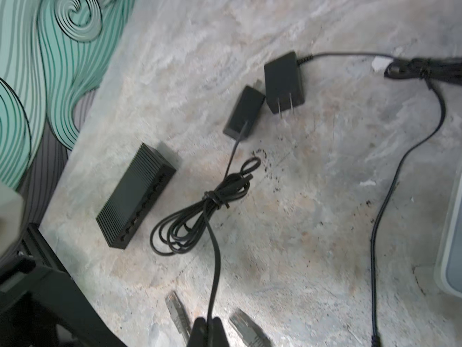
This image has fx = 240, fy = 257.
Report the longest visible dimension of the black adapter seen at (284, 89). 5.4 cm
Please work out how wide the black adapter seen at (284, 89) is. 3.7 cm
